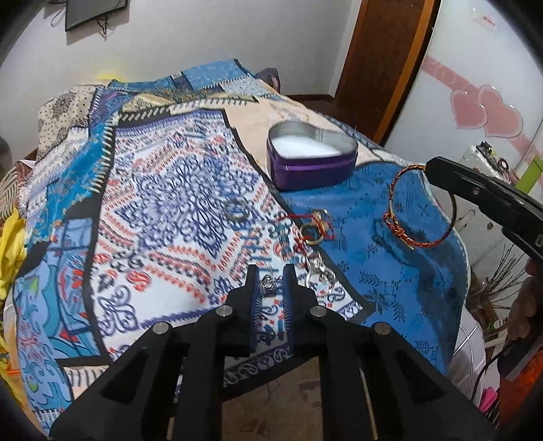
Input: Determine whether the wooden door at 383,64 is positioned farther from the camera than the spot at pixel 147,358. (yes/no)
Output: Yes.
